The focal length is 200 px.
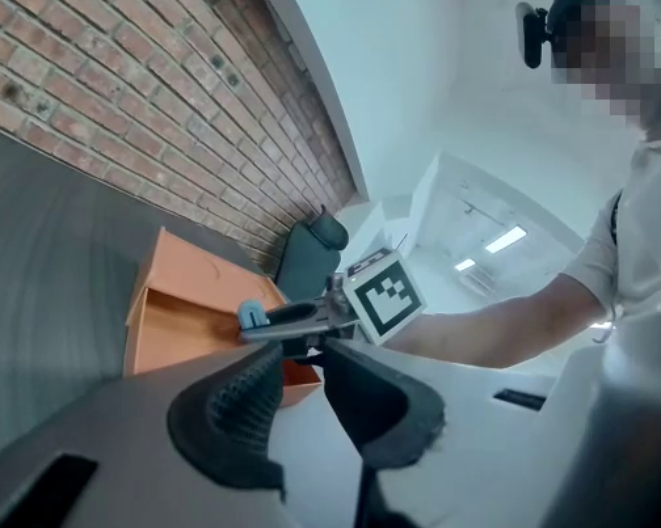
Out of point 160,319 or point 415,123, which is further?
point 415,123

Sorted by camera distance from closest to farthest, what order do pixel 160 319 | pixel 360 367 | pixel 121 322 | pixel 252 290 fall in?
pixel 360 367, pixel 121 322, pixel 160 319, pixel 252 290

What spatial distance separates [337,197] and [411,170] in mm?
560

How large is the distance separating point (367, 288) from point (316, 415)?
0.239 metres

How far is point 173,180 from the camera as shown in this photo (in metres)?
0.434

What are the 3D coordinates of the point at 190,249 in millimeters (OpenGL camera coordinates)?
(-222, 20, -269)

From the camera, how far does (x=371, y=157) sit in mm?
984

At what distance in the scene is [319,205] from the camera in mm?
1112

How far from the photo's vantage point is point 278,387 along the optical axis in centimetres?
9.6

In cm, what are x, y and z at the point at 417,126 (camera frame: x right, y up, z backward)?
(66.2, 96.6, -120.9)

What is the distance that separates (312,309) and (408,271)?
113 mm

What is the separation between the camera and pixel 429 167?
1247mm

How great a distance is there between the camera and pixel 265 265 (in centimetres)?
103.9

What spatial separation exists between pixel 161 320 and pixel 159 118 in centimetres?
49.6

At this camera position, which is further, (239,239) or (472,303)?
(472,303)

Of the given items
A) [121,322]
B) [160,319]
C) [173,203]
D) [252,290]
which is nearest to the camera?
[121,322]

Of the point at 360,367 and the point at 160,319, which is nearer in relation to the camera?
the point at 360,367

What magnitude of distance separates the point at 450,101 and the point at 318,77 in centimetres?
165.6

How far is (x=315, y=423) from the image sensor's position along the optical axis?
254 mm

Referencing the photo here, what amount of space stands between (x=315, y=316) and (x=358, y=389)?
5.08 inches

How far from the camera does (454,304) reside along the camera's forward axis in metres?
4.790

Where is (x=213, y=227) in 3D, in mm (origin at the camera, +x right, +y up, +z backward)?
(-432, 132, -646)

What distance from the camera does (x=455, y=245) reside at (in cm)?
437.5
